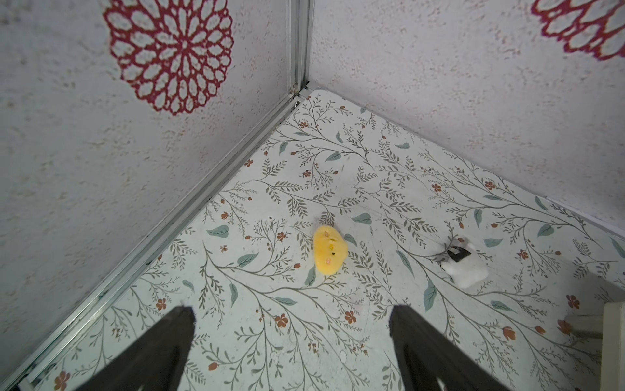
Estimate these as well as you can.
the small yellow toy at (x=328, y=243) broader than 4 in no
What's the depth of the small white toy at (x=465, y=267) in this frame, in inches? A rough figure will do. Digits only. 11
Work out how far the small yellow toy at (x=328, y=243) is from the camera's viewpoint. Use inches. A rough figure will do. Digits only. 12
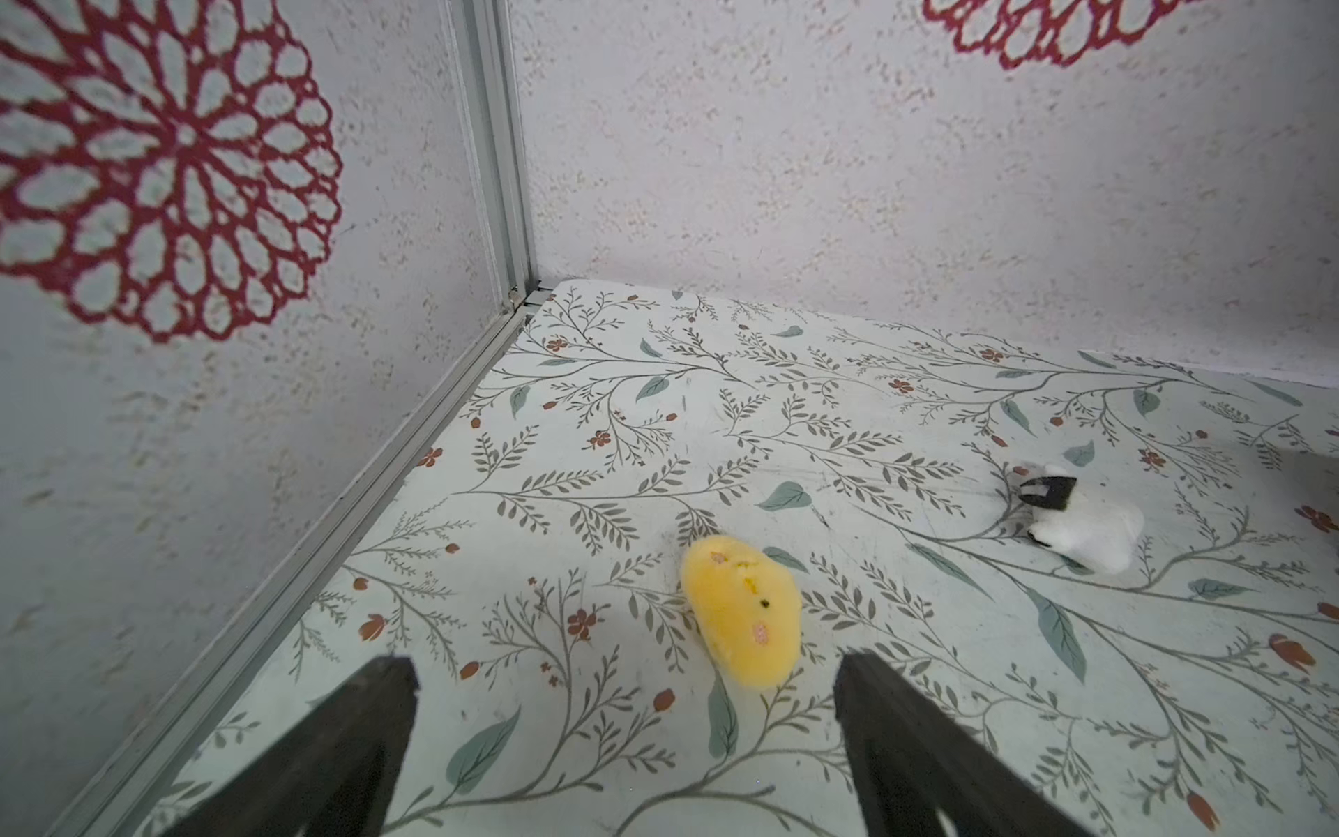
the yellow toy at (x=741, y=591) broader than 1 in yes
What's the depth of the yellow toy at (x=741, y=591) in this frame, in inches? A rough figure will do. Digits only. 8
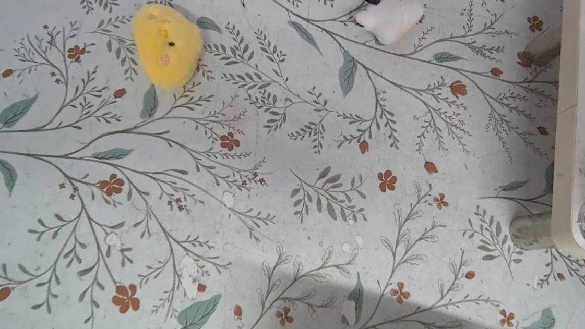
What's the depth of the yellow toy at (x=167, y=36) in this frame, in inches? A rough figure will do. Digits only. 10
